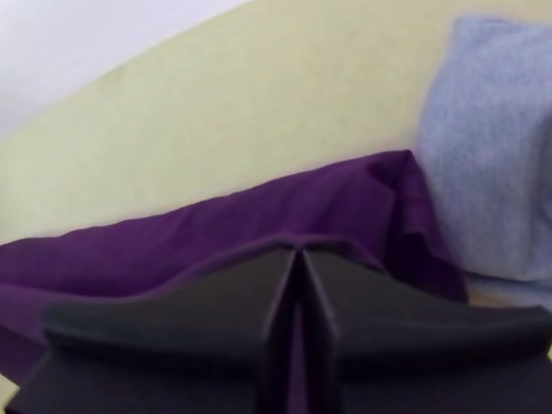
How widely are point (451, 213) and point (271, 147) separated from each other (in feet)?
0.42

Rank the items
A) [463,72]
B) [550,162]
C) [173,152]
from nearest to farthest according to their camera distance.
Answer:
[550,162]
[463,72]
[173,152]

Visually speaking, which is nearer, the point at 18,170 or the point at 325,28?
the point at 325,28

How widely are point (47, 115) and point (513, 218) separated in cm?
49.9

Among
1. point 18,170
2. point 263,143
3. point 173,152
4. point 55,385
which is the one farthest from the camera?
point 18,170

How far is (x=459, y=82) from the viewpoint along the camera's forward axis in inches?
6.17

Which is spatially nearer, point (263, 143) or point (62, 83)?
point (263, 143)

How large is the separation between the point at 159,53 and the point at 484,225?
31.4cm

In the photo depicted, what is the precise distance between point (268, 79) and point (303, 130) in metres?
0.05

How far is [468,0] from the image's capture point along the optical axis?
0.20 metres

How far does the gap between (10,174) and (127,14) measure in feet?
0.92

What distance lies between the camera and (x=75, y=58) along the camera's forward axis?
18.77 inches

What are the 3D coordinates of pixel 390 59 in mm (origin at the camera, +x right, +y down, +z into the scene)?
(74, -95, 216)

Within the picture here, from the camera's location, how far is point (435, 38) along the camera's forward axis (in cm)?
20.5

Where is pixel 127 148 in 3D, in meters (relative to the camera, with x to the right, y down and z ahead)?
(-0.133, -0.049, 0.304)

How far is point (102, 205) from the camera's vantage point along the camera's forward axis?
30.2 cm

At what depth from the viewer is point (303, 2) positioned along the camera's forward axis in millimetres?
259

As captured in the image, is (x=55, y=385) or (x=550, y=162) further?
(x=550, y=162)

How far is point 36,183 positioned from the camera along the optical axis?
1.217ft

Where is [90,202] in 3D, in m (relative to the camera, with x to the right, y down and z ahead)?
(-0.173, 0.000, 0.311)

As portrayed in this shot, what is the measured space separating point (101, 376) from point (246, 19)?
11.79 inches

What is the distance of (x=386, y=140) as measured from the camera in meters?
0.21

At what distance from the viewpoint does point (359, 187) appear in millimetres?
145
